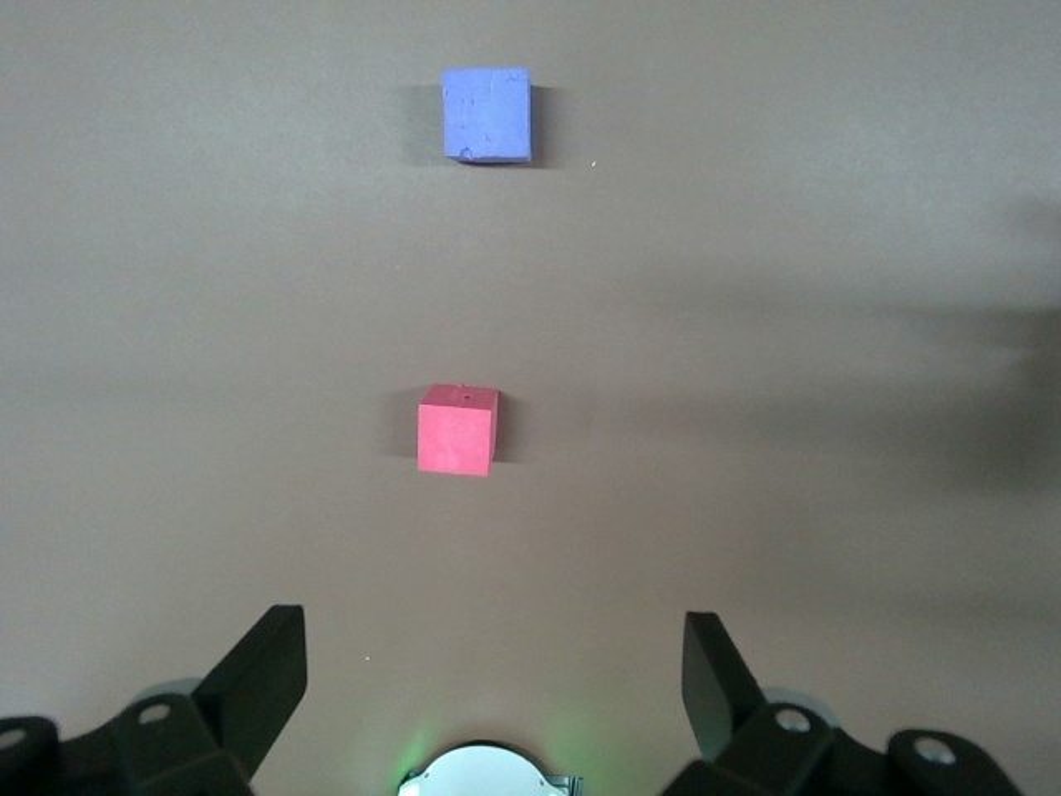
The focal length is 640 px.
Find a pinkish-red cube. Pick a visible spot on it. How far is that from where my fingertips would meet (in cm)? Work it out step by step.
Where the fingertips would meet: at (495, 648), depth ≈ 16.4 cm
Pinkish-red cube: at (458, 433), depth ≈ 52.9 cm
Forward = object depth - fingertip depth = 52.9 - 16.4 = 36.5 cm
Right of the fingertips ≈ -5.3 cm
Down from the fingertips ≈ -3.9 cm
Total distance = sqrt(forward^2 + right^2 + down^2) = sqrt(36.5^2 + (-5.3)^2 + (-3.9)^2) = 37.1 cm
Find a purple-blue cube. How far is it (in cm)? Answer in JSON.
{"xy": [488, 115], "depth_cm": 45.8}
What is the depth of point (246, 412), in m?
0.59
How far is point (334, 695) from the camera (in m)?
0.68
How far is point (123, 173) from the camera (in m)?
0.53
